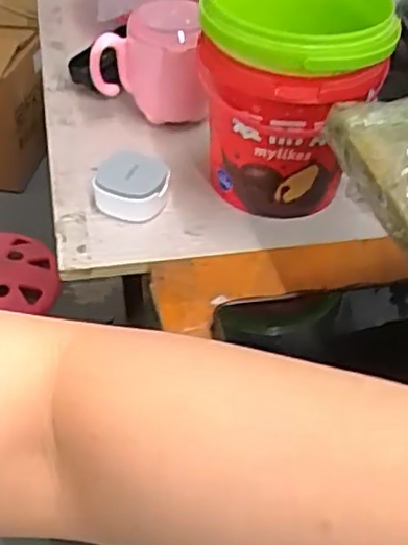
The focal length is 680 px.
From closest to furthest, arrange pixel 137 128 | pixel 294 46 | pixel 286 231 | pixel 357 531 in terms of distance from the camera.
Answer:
pixel 357 531 → pixel 294 46 → pixel 286 231 → pixel 137 128

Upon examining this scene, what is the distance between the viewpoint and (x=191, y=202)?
0.555m

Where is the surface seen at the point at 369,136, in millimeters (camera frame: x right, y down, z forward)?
(92, -76, 379)

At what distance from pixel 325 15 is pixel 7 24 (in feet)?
3.831

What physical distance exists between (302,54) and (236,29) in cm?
5.3

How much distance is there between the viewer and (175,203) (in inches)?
21.48

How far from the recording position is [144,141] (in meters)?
0.597

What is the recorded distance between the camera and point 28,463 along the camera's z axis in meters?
0.201

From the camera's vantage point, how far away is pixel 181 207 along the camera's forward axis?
546 mm

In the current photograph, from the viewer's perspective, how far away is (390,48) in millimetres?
446

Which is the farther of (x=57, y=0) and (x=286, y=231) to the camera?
(x=57, y=0)

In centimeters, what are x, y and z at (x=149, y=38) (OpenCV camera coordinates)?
(-4.4, -19.0, 55.4)

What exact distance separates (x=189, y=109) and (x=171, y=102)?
0.017 m

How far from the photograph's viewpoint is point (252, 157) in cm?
49.9

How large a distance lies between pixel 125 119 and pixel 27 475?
1.549ft

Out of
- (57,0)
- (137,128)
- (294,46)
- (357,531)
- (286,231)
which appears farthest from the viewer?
(57,0)

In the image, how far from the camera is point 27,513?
211 mm

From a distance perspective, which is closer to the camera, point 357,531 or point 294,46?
point 357,531

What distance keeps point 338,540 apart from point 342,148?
0.262 m

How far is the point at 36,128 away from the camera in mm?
1649

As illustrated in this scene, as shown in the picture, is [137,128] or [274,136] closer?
[274,136]

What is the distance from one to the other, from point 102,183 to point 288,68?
0.168 meters

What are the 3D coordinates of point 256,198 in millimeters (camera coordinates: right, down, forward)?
(41, -57, 529)
